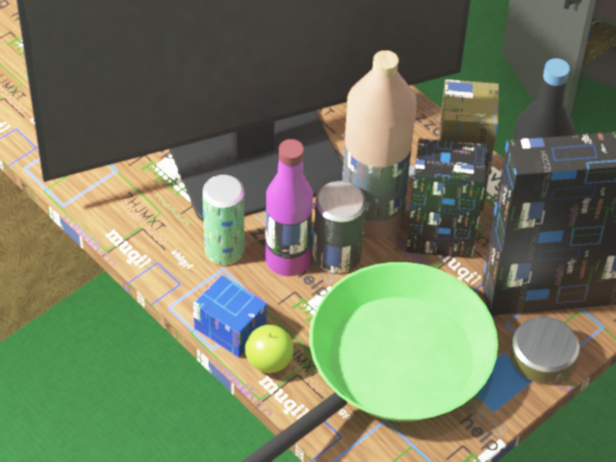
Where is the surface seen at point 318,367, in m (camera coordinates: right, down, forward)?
(0.013, 0.172, 2.246)

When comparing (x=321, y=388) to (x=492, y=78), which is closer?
(x=321, y=388)

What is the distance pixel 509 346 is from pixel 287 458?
3.442ft

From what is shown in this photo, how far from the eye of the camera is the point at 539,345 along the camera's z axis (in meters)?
2.287

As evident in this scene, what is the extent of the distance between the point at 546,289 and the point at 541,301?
0.092 ft

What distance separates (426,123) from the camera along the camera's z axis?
2555 mm

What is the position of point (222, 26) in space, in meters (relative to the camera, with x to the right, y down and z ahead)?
(-0.108, -0.259, 2.253)

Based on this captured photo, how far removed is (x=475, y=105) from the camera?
2.331 metres

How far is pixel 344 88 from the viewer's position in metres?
2.436

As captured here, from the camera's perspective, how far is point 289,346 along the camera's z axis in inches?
89.18

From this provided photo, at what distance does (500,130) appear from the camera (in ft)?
12.438

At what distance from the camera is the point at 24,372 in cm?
339.4

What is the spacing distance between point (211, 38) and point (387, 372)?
0.482 metres

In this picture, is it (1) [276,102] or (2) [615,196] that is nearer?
(2) [615,196]

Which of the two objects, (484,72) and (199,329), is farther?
(484,72)

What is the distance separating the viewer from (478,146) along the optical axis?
2.313m

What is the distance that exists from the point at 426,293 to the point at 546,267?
0.170m

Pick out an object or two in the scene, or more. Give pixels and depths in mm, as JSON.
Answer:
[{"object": "bottle", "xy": [289, 214], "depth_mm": 2277}]
